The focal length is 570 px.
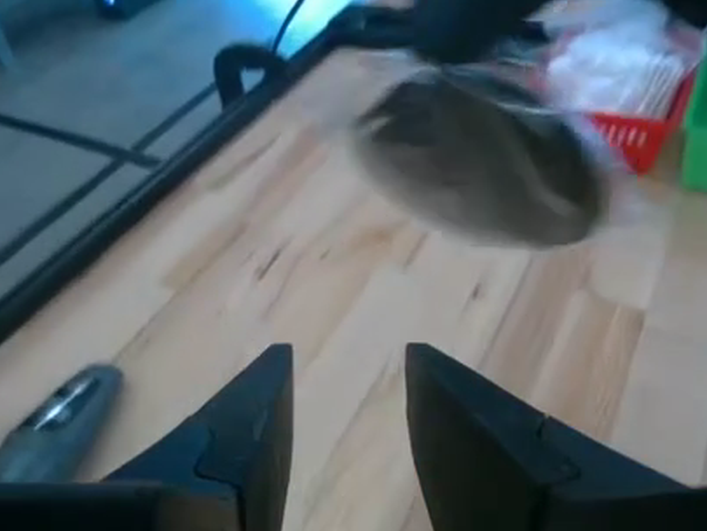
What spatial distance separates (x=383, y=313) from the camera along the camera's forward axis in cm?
39.7

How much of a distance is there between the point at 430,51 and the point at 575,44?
40.7cm

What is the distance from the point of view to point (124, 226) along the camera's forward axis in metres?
0.490

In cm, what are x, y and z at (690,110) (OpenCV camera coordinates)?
(24.2, -11.2, 42.8)

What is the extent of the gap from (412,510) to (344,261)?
195 millimetres

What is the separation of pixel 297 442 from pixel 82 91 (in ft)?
9.668

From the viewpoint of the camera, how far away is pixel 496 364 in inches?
14.09

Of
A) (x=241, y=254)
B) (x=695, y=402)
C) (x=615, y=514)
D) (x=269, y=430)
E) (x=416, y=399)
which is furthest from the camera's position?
(x=241, y=254)

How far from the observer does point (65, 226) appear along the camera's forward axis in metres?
1.996

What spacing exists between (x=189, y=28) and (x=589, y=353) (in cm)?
329.3

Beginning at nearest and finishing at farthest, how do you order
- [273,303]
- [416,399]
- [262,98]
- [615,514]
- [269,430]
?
[615,514] → [269,430] → [416,399] → [273,303] → [262,98]

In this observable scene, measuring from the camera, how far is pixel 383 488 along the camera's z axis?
0.308 m

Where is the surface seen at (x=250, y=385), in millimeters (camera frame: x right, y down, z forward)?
(-15, 18, 83)

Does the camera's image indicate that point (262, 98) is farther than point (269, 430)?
Yes

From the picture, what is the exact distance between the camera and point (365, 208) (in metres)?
0.480

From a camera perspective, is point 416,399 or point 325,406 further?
point 325,406

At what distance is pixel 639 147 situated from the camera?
449mm

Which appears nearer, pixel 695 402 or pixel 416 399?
pixel 416 399

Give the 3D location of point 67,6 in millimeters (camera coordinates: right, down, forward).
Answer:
(-1957, -1774, 3700)

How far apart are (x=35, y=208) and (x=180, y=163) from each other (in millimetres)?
1890

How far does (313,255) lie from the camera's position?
0.446m

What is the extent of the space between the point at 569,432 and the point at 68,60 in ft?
11.851

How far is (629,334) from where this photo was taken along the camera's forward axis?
365 millimetres
